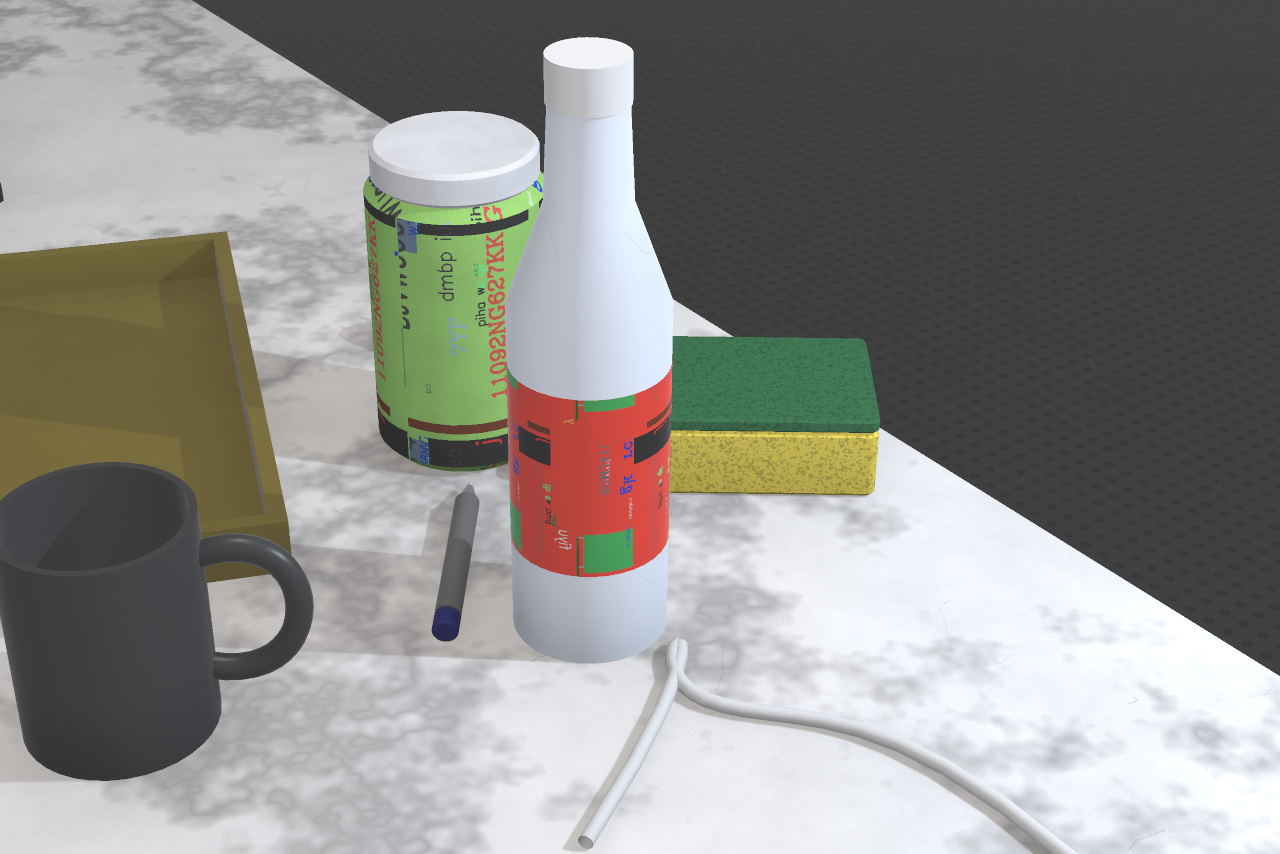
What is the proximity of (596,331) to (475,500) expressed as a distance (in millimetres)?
173

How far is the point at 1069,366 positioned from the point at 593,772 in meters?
1.590

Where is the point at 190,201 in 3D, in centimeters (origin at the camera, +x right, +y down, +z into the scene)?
(-24.9, -12.5, 111.3)

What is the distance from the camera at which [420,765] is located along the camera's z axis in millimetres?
708

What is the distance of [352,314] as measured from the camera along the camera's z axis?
100.0 centimetres

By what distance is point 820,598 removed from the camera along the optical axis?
2.615ft

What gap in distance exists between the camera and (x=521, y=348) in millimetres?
703

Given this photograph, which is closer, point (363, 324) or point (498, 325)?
point (498, 325)

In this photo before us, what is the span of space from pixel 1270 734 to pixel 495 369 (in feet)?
1.118

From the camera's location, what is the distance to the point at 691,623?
78.2cm

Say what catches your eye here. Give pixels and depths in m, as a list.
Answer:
- pen [456,566]: 0.795 m
- mug [127,626]: 0.670 m

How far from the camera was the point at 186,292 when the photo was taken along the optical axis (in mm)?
1012

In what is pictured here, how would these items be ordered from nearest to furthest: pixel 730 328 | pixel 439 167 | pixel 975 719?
pixel 975 719
pixel 439 167
pixel 730 328

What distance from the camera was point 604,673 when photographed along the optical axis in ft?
2.475

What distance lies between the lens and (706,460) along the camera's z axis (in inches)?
33.53

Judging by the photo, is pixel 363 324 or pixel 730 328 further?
pixel 730 328

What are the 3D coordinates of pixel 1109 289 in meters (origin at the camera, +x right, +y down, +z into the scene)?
(0.554, -0.162, 2.369)

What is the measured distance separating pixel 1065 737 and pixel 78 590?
349 mm
